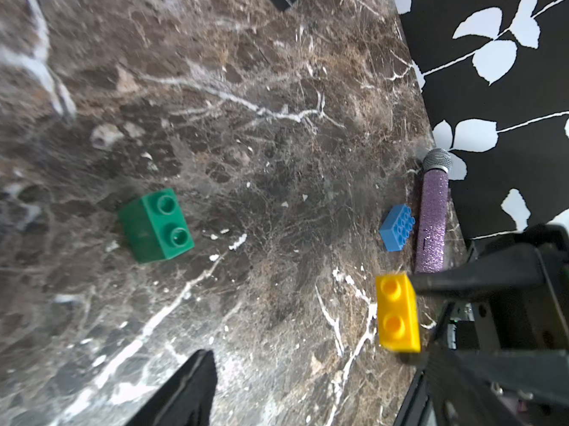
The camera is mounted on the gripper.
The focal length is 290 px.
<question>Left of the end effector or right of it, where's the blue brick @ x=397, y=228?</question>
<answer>right</answer>
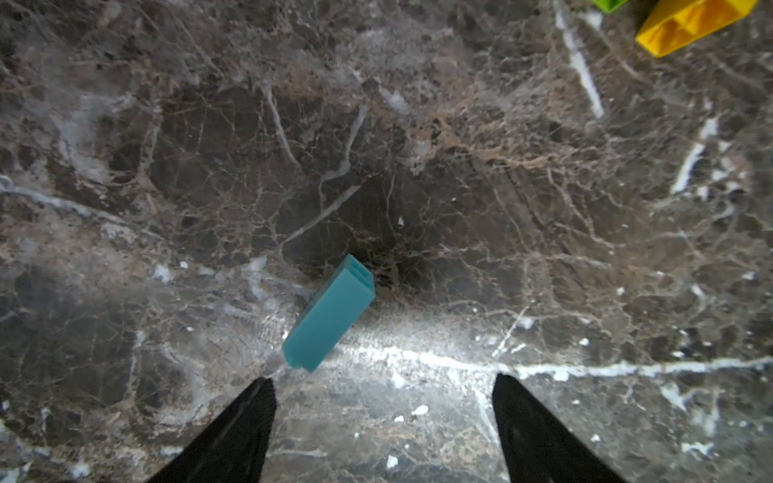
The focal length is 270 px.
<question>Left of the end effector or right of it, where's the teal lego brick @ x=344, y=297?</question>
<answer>left</answer>
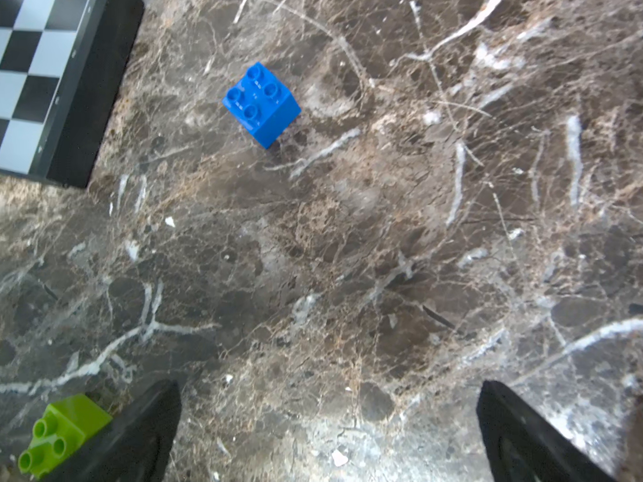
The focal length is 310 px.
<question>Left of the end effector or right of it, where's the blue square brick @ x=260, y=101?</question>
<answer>left</answer>
